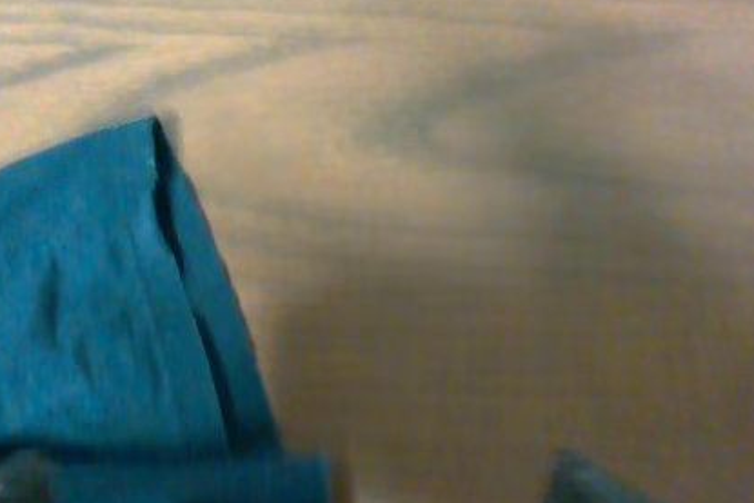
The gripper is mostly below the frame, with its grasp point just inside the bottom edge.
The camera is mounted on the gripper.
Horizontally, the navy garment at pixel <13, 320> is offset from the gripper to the left.
